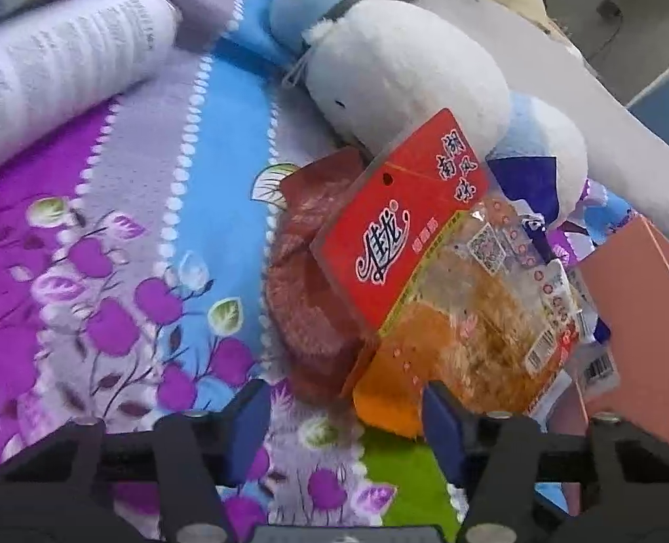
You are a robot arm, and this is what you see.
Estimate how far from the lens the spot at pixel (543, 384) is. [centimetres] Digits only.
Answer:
24.2
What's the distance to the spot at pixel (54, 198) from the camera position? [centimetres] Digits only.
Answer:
18.2
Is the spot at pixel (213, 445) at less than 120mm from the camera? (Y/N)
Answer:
Y.
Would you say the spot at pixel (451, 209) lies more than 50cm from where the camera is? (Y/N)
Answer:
N.
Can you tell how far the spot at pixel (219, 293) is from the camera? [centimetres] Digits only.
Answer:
21.0
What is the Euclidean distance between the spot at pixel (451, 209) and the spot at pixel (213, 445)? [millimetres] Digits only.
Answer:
162
